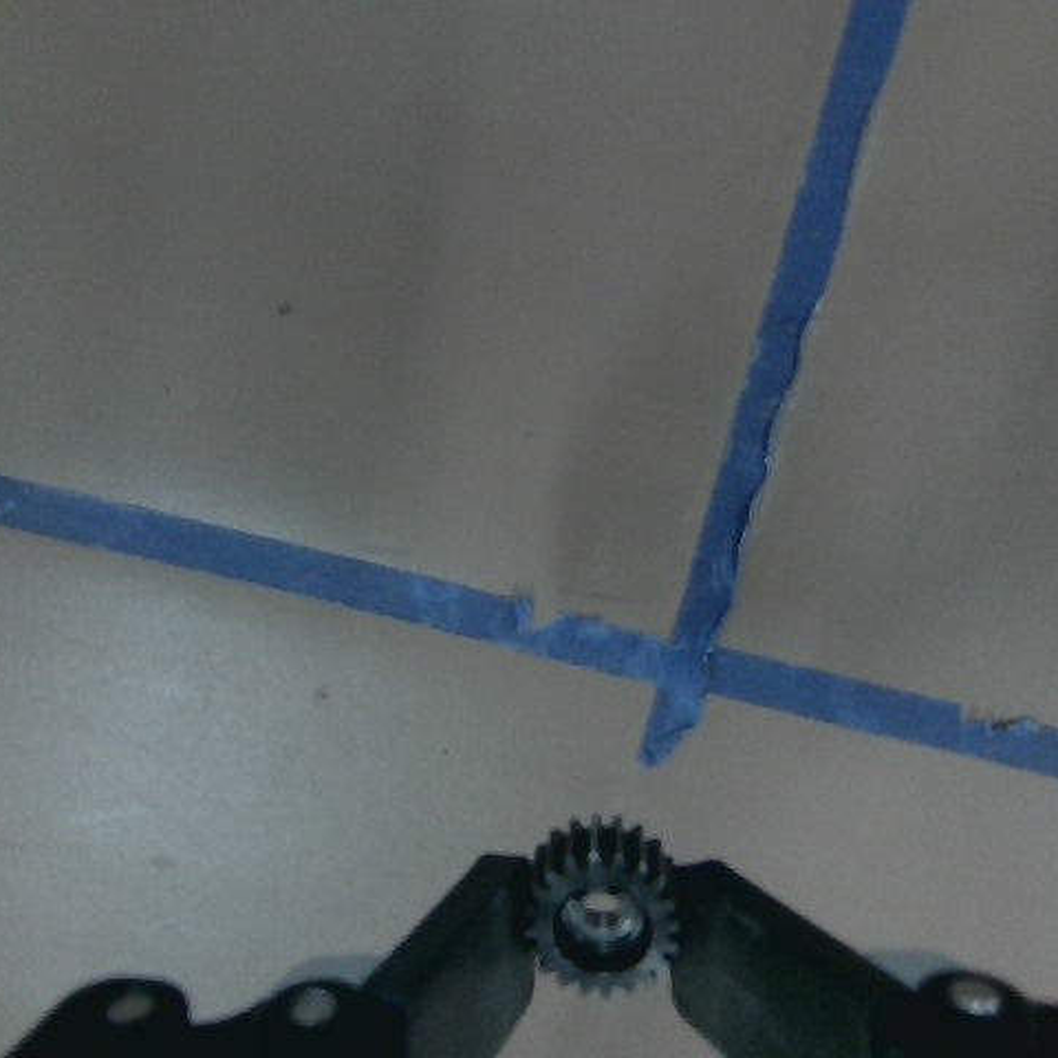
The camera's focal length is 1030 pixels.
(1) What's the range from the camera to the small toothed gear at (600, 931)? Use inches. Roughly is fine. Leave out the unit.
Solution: 6
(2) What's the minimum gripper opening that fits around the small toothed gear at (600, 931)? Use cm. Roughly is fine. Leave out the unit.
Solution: 2
